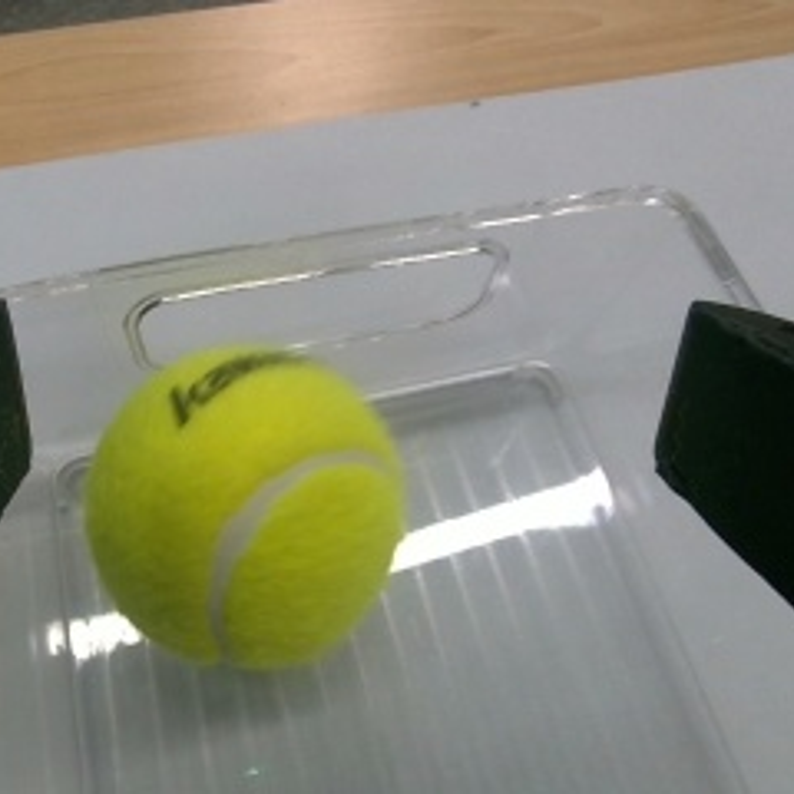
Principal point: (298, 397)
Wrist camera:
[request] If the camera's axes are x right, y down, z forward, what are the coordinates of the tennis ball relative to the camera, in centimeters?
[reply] -0.9, 1.5, 12.8
